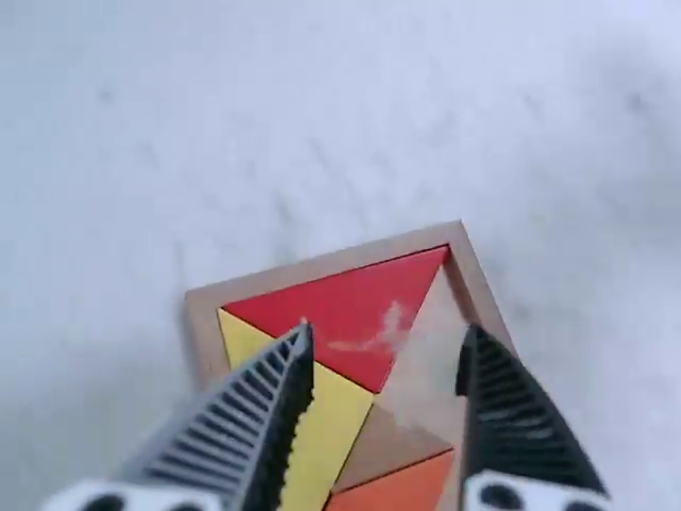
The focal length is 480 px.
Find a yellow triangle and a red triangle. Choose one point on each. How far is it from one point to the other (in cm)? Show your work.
Yellow triangle: at (242, 338), depth ≈ 17.2 cm
Red triangle: at (360, 311), depth ≈ 18.1 cm
Offset across the image ≈ 4.4 cm
Depth offset = 18.1 - 17.2 = 0.9 cm
Total distance = √(offset across the image² + depth offset²) = √(4.4² + 0.9²) = 4.5 cm
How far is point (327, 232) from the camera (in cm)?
20.1
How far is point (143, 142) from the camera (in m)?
0.204
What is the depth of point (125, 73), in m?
0.215
